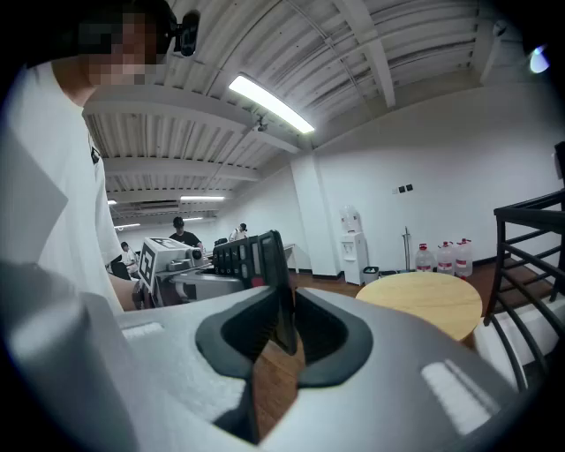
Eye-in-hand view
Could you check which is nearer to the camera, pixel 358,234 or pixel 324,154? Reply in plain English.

The closer one is pixel 358,234.

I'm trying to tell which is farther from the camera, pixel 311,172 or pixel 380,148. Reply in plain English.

My answer is pixel 311,172.

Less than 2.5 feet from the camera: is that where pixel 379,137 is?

no

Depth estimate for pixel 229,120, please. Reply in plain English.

It's 5.0 feet away.

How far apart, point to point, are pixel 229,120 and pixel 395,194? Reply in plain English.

My estimate is 8.8 feet.

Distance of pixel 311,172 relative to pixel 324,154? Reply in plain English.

I'd say 1.5 feet.

